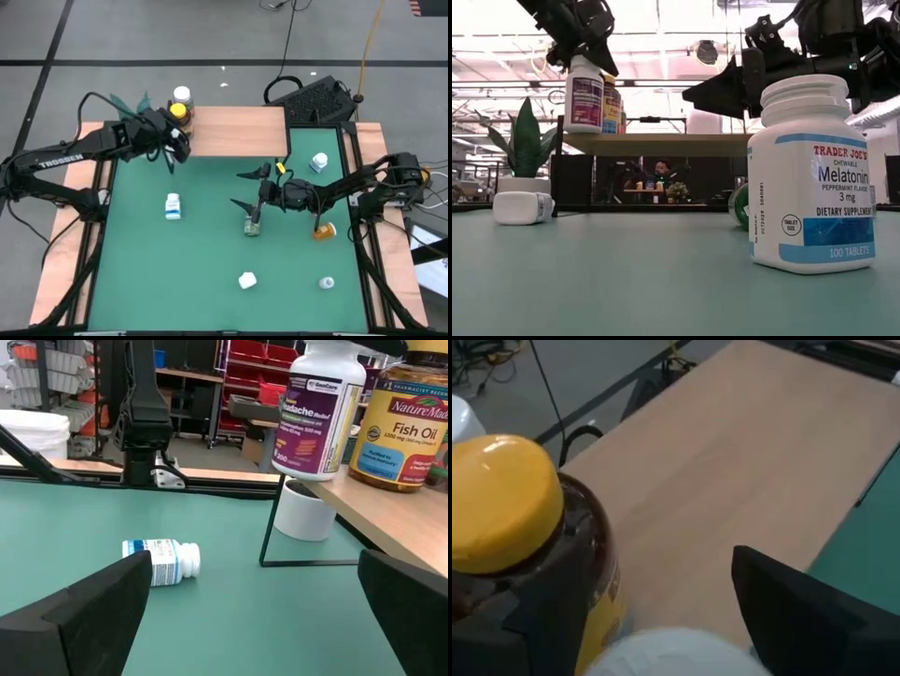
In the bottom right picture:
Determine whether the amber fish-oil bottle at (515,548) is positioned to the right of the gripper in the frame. no
